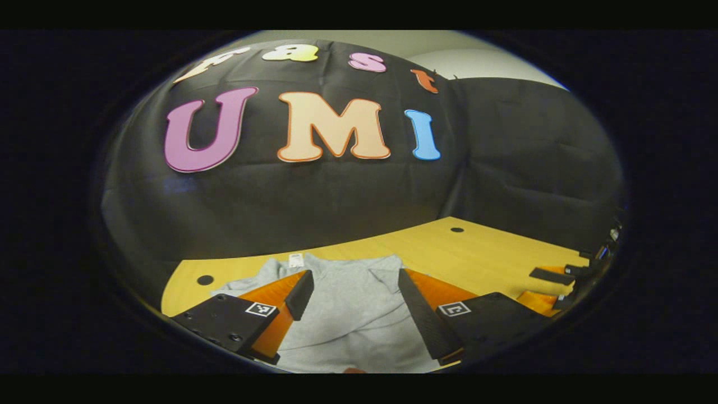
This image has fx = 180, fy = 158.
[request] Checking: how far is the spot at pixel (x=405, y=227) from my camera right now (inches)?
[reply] around 27.2 in
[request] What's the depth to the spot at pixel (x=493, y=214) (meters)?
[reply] around 0.692 m
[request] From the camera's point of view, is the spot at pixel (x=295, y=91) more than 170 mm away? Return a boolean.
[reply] true
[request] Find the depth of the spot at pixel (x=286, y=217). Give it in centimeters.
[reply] around 48.3 cm
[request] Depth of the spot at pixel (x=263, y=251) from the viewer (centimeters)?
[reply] around 46.8 cm
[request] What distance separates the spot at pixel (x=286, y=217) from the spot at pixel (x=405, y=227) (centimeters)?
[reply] around 45.0 cm
